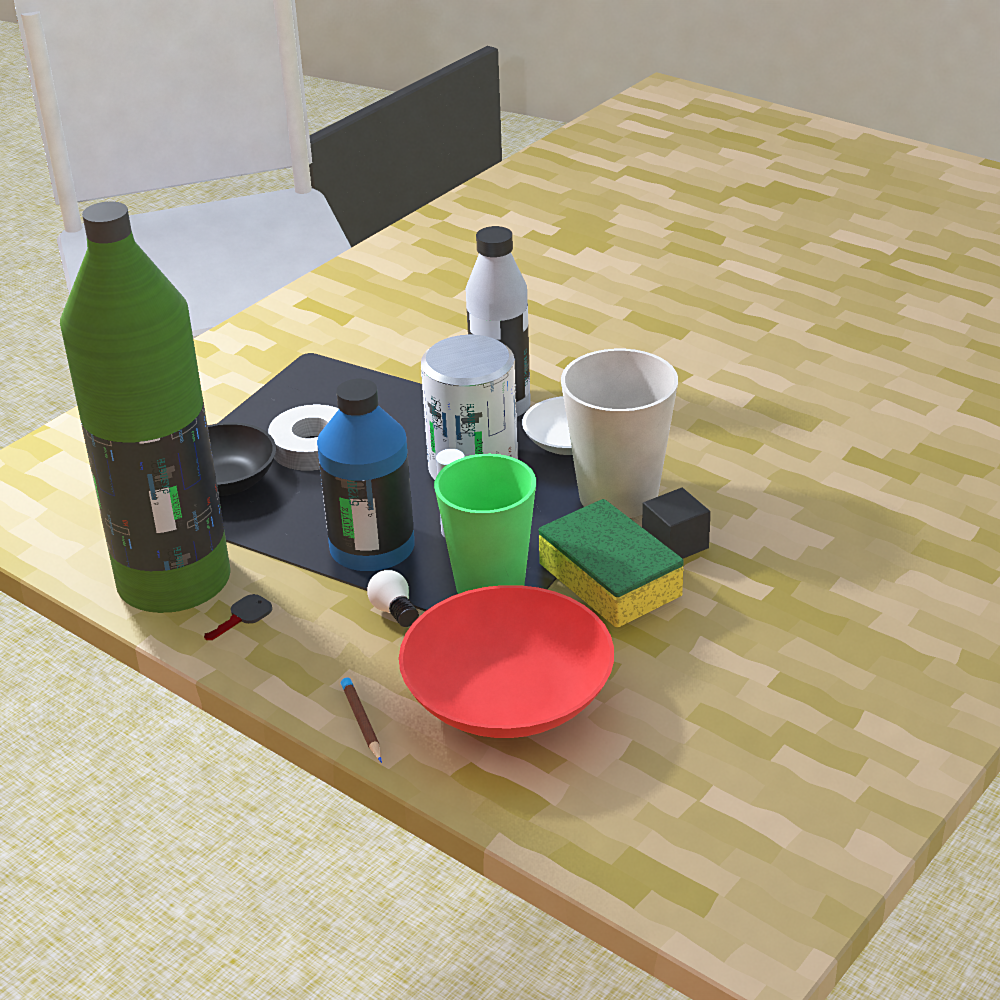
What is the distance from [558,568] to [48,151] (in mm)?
1706

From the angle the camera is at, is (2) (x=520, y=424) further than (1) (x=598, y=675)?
Yes

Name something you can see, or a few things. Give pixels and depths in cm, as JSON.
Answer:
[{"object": "cup", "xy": [488, 533], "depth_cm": 123.3}, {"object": "sponge", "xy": [611, 562], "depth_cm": 126.6}]

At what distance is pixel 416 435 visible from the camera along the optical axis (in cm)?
147.3

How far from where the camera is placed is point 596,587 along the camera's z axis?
126.0 cm

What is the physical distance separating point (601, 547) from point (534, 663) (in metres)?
0.11

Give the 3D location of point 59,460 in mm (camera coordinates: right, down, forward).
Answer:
(-374, -34, 1465)

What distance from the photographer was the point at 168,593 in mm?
1286

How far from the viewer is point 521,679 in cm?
121.7

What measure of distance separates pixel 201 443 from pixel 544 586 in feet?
0.91

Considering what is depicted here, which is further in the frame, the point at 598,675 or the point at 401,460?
the point at 401,460

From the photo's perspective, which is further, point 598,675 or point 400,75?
point 400,75

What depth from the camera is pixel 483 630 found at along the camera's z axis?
48.95 inches

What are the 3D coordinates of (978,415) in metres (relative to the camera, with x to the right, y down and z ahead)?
(0.408, -0.072, 1.472)

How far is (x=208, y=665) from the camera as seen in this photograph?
4.089 feet

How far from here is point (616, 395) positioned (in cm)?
138.0

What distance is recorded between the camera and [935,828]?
1096 mm

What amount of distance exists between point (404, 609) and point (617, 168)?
2.615 feet
